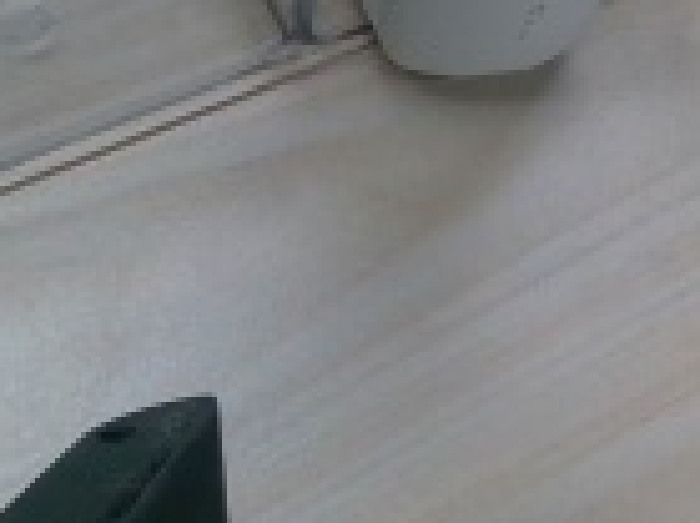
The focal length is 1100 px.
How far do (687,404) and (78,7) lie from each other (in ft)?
0.41

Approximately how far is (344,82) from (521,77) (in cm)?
3.2

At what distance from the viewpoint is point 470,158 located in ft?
0.65

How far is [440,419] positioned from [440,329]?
16 mm

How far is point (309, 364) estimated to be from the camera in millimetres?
185

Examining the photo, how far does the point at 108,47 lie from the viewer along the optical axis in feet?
0.65

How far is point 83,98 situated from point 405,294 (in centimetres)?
6.2

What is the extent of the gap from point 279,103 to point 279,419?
0.183 feet

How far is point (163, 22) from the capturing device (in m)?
0.20

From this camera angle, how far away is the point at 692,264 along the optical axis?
19.7 centimetres

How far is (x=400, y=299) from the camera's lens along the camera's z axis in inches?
7.47

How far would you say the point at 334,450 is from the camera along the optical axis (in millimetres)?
181

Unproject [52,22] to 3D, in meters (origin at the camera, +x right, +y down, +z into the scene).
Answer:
(-0.049, -0.039, 0.198)

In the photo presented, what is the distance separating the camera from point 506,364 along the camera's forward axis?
18.8 centimetres

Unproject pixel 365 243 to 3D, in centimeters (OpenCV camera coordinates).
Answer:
(0.3, -0.3, 19.2)

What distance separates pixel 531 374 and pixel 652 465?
0.03 metres

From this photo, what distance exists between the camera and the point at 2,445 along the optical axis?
0.576ft

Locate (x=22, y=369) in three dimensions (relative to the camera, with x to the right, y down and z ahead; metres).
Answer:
(-0.051, 0.018, 0.180)
